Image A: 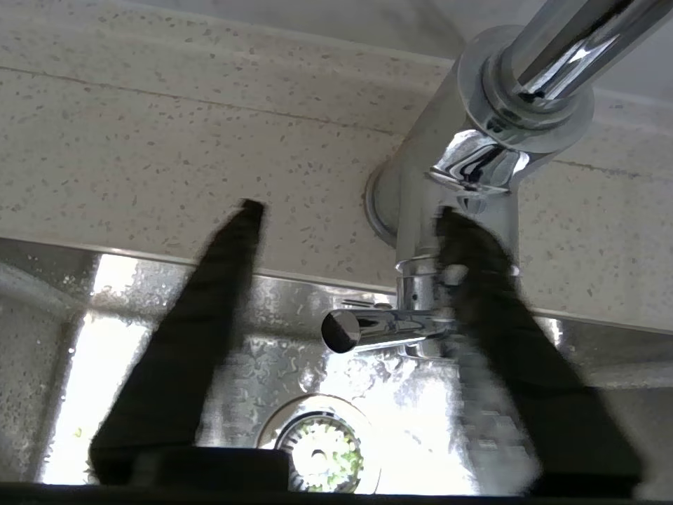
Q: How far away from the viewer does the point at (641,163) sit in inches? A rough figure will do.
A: I'd estimate 11 in.
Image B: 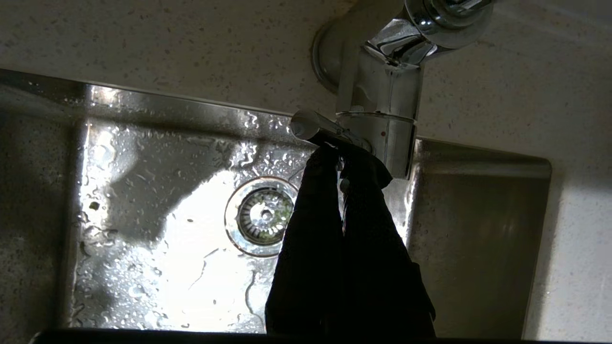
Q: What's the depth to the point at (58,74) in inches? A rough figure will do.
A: The depth is 7 in.
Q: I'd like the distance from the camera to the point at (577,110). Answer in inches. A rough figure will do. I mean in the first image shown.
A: Estimated at 6 in.
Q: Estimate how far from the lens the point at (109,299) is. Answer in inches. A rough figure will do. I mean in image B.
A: Roughly 16 in.
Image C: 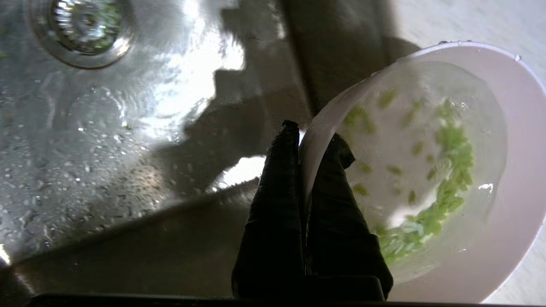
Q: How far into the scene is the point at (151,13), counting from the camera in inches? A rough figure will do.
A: 14 in.
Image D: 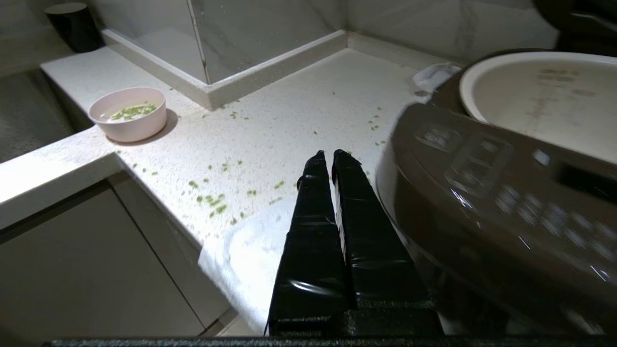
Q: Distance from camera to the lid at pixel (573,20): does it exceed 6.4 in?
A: Yes.
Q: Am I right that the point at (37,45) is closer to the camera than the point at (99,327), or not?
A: No.
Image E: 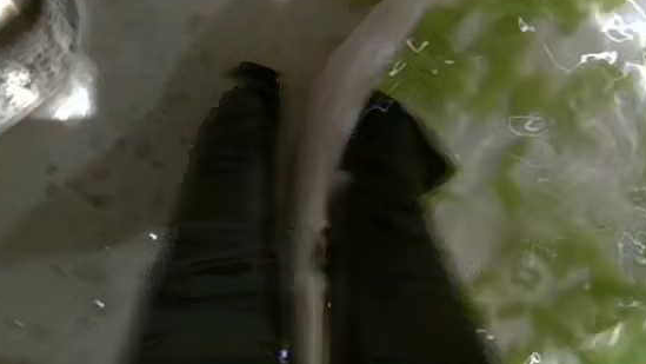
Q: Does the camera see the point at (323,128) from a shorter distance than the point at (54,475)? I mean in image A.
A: Yes.
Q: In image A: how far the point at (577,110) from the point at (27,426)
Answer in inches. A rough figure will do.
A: Approximately 16 in.
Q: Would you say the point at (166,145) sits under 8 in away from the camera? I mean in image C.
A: No.
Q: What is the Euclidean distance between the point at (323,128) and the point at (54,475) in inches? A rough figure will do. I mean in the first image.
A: 15 in or so.
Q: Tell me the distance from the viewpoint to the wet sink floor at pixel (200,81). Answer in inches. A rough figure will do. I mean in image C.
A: Maybe 15 in.
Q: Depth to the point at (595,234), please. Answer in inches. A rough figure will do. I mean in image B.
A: Around 13 in.
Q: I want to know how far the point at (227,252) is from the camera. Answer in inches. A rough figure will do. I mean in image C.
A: Maybe 17 in.
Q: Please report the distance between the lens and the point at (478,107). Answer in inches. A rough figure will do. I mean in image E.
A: It's 6 in away.
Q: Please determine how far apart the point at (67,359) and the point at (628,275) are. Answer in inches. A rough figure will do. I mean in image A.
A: Approximately 17 in.
